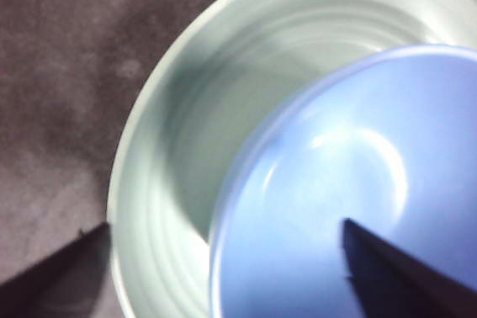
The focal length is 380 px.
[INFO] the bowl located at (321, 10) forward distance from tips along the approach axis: 6 centimetres
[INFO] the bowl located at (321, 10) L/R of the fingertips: right
